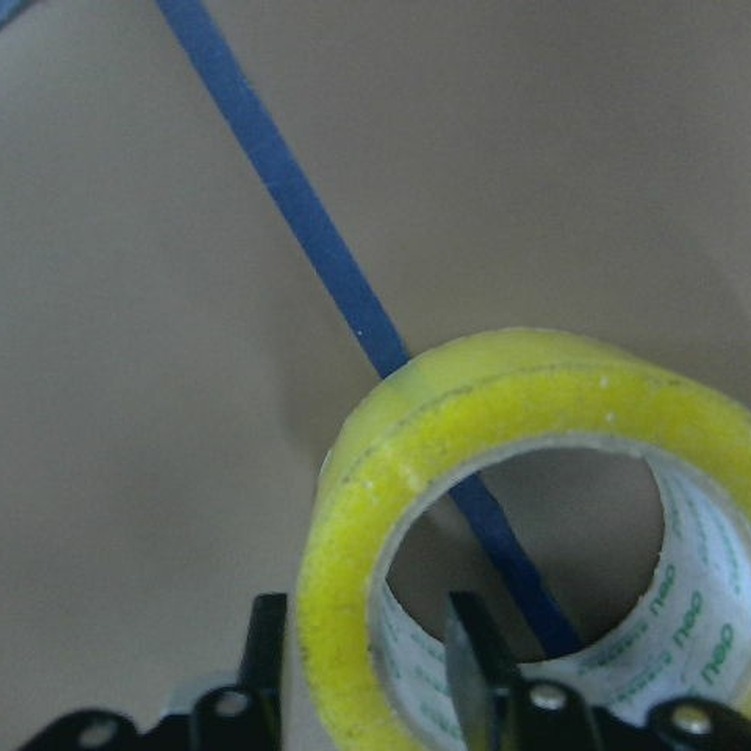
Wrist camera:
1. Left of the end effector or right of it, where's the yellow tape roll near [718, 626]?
right
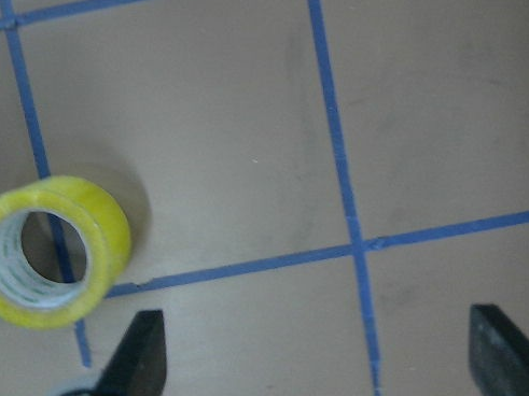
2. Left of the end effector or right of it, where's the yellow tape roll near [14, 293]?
left
